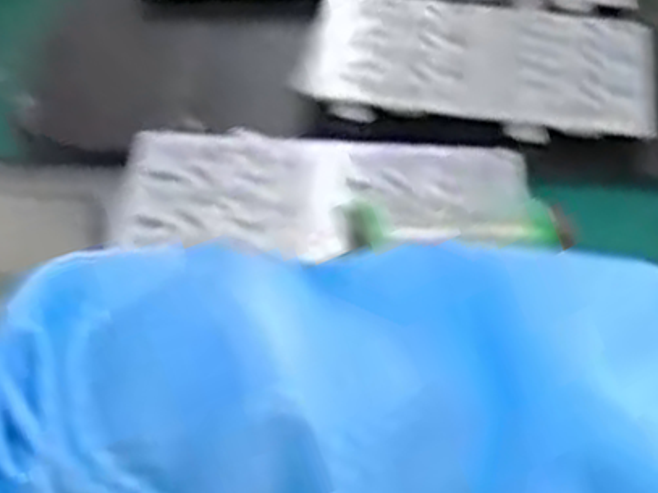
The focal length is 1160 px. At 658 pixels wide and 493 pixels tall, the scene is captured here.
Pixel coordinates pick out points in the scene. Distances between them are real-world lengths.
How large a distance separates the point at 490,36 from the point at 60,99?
275 mm

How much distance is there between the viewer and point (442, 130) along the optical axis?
66.6cm

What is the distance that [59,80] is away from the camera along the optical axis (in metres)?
0.772

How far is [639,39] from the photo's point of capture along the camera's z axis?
75.0 centimetres

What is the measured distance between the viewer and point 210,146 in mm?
659

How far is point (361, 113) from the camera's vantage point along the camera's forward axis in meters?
0.690

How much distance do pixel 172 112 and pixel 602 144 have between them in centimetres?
25.2

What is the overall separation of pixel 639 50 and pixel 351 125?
0.651 feet

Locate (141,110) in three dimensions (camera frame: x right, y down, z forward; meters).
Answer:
(-0.107, -0.078, 0.695)

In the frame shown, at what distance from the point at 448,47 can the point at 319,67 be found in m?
0.088

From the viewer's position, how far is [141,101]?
2.317ft

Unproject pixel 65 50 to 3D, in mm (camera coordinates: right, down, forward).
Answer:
(-172, -128, 800)

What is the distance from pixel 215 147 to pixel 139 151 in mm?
41

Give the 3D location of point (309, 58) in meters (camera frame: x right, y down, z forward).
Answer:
(-0.011, -0.116, 0.738)

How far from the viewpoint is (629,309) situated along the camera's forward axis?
10.06 inches

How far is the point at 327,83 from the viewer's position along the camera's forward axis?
71.0 centimetres

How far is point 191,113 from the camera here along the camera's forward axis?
2.290 ft

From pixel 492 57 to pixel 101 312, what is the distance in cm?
48.6
